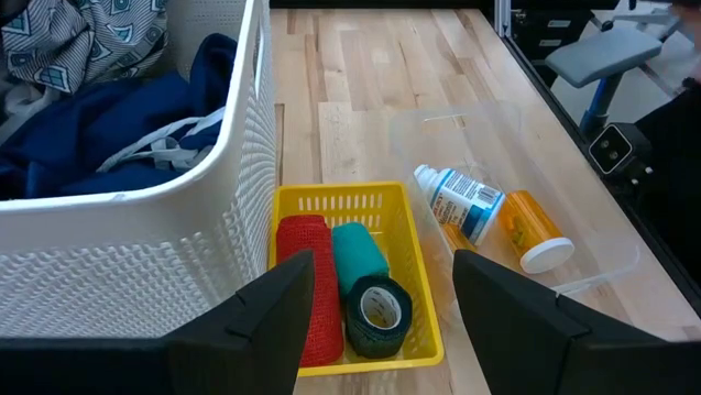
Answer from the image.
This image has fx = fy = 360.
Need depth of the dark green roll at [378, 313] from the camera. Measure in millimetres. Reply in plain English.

Seen from the camera, the dark green roll at [378, 313] lies at a depth of 263 millimetres.

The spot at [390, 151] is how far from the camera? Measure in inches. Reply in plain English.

The spot at [390, 151] lies at roughly 17.5 inches from the camera.

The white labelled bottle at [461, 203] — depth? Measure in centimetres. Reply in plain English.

From the lens, the white labelled bottle at [461, 203] is about 32.5 centimetres away.

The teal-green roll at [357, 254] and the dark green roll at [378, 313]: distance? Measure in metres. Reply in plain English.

The actual distance between the teal-green roll at [357, 254] and the dark green roll at [378, 313] is close to 0.049 metres.

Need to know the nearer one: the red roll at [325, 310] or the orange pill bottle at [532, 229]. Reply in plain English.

Of the red roll at [325, 310] and the orange pill bottle at [532, 229], the shallower in depth is the red roll.

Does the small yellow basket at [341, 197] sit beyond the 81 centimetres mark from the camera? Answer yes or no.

No

